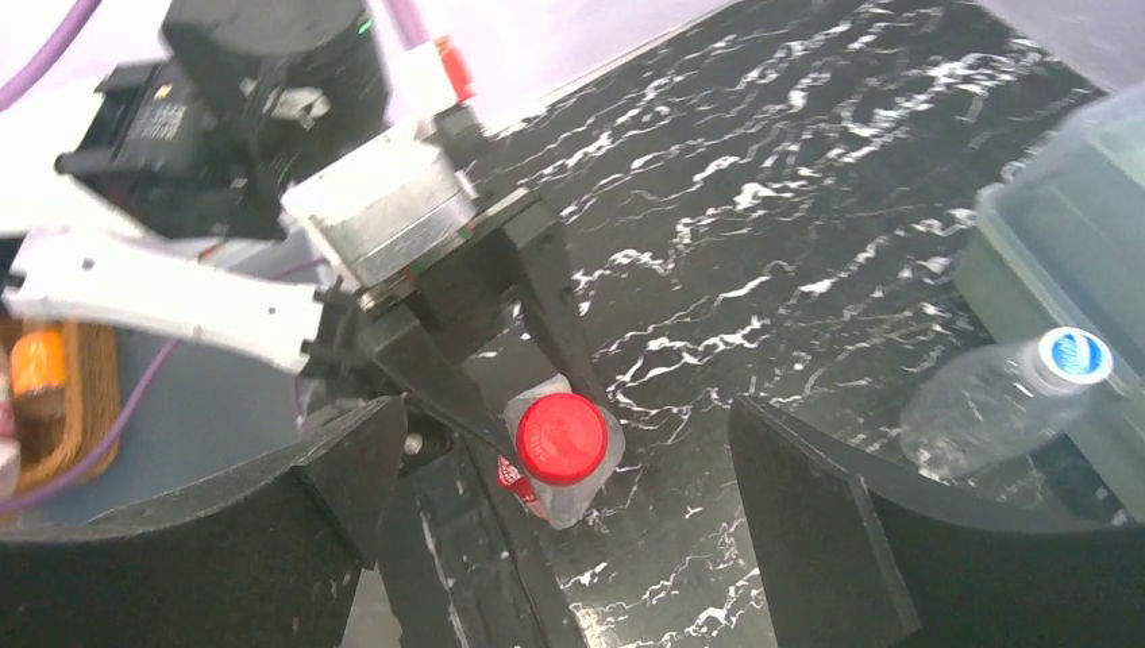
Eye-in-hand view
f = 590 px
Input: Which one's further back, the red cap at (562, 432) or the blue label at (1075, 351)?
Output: blue label
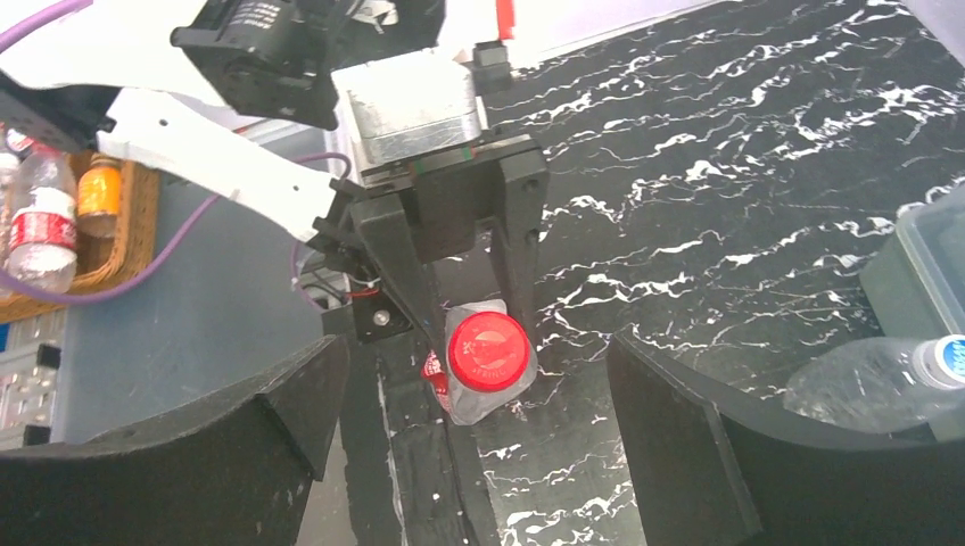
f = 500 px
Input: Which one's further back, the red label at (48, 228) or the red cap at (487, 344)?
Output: red label
